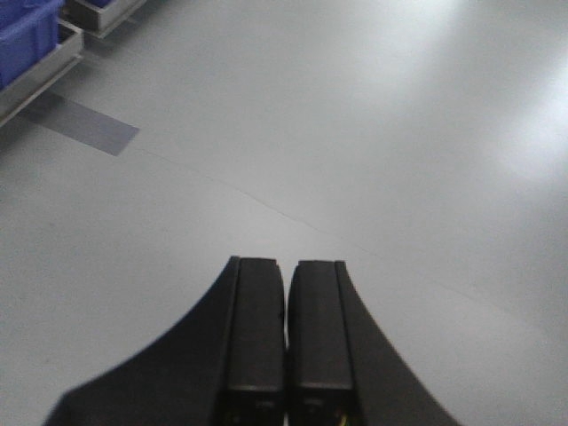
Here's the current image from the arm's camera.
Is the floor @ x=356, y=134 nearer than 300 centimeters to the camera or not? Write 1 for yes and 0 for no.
1
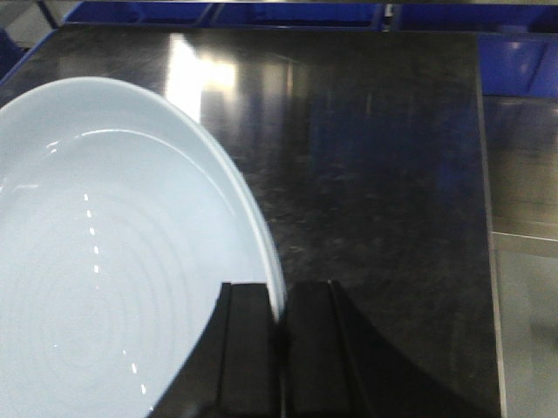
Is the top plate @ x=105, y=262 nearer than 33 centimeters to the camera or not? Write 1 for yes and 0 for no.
1
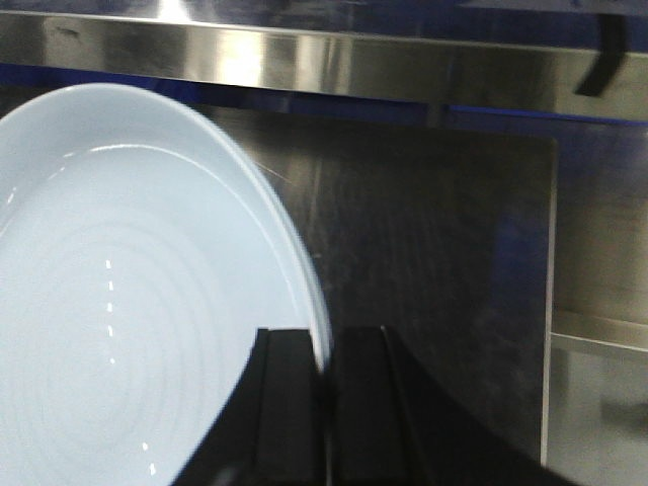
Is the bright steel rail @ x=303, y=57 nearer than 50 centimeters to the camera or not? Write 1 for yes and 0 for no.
1
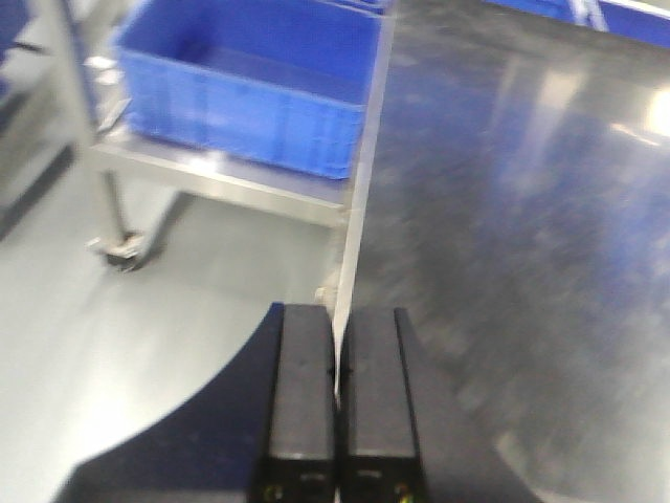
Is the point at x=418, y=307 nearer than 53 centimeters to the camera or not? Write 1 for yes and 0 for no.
1
